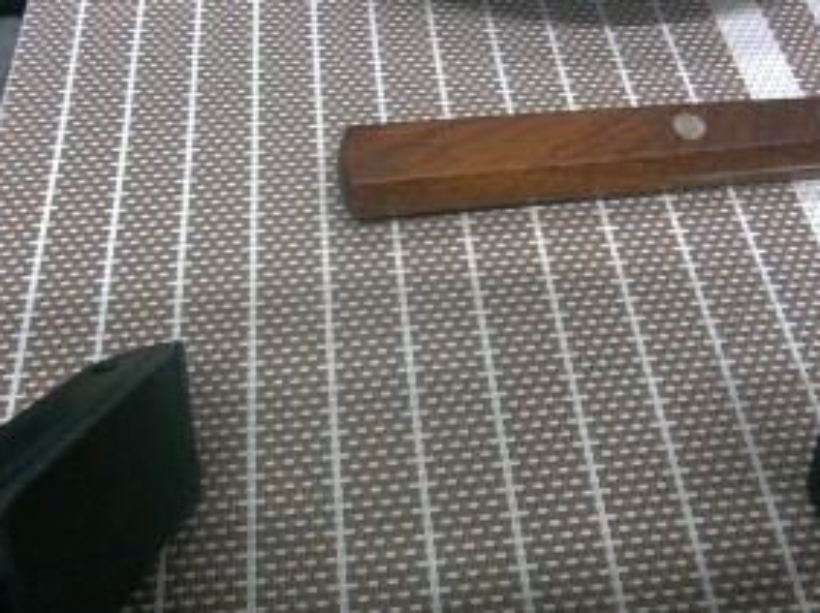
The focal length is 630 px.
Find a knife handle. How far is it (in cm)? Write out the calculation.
Location: (527, 158)
Opposite edges: (610, 109), (616, 193)
Apparent span = √((616 - 610)² + (193 - 109)²) = 84 px
Physical span ≈ 1.6 cm
Depth = focal length · physical span / apparent span = 630 · 1.6 / 84 = 12.0 cm
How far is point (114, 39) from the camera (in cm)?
13.6
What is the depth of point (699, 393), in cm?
10.1
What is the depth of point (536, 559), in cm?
9.0
